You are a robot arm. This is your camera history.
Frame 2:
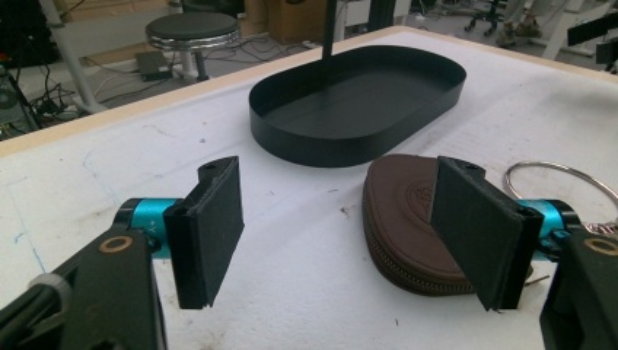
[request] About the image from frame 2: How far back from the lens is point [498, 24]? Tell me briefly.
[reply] Roughly 2.952 meters from the viewpoint.
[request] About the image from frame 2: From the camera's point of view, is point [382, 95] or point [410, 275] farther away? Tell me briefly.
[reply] Point [382, 95] is more distant.
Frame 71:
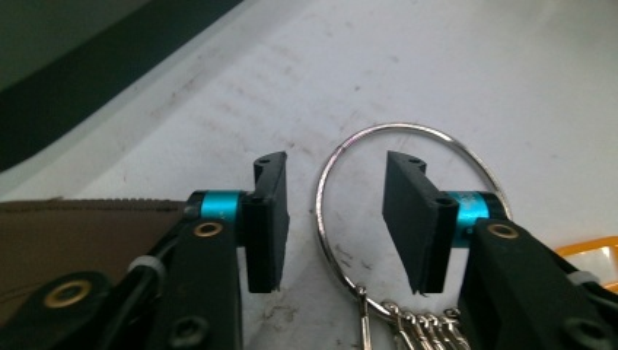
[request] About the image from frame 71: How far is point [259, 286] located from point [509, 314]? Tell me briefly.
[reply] The distance is about 0.052 meters.
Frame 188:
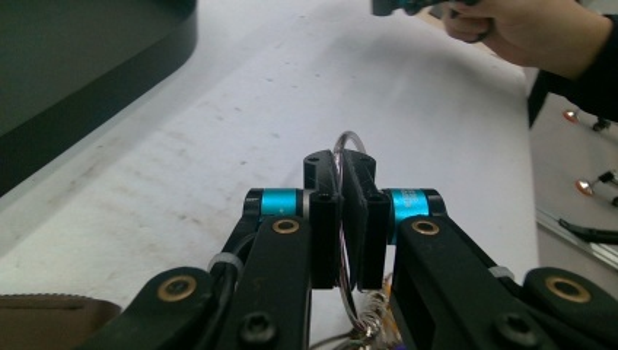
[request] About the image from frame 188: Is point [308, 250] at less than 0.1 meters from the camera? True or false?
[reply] true
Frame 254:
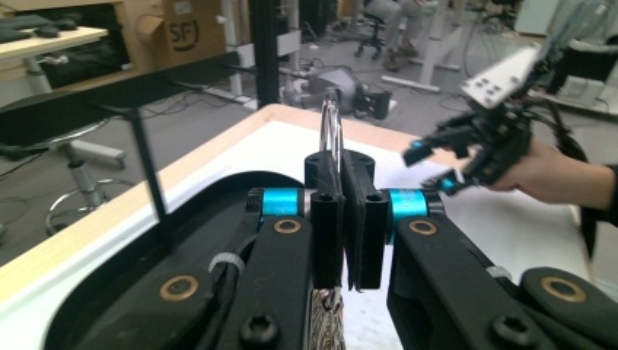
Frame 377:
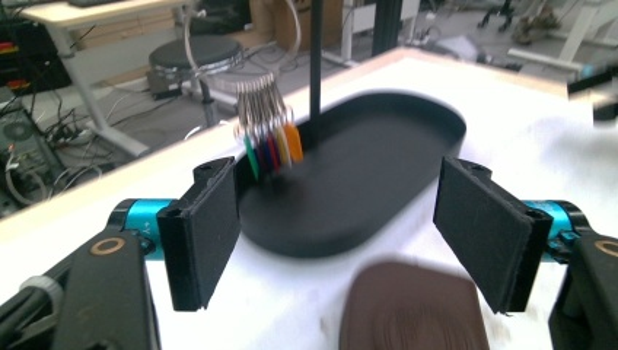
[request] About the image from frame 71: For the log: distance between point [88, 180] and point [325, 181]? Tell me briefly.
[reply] That's roughly 0.092 meters.
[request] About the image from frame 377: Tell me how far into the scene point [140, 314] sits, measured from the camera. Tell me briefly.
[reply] Roughly 0.050 meters from the viewpoint.
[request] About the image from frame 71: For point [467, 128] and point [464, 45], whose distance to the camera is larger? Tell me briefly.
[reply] I think point [464, 45].
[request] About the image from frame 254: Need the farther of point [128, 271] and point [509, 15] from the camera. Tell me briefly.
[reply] Point [509, 15] is the more distant one.
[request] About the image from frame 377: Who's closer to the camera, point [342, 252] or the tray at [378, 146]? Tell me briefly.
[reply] The closer one is point [342, 252].
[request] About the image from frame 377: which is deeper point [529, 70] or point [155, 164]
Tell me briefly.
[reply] I think point [529, 70].
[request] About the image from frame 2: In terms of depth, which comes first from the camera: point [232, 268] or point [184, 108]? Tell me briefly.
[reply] The closer one is point [232, 268].
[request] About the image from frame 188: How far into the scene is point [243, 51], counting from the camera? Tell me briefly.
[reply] About 0.252 meters from the camera.
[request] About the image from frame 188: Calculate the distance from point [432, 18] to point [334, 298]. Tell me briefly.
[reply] Close to 0.367 meters.
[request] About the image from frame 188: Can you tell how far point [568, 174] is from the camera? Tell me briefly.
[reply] Depth: 1.359 meters.
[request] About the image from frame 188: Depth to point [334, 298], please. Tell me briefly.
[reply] About 0.159 meters from the camera.
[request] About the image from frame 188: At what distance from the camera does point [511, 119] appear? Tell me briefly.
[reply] It's roughly 0.301 meters from the lens.
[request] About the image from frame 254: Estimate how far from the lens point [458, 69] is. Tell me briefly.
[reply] 2.907 meters or so.
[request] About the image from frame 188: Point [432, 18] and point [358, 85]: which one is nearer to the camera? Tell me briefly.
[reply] It's point [358, 85].
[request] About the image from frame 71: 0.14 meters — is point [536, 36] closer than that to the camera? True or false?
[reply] false
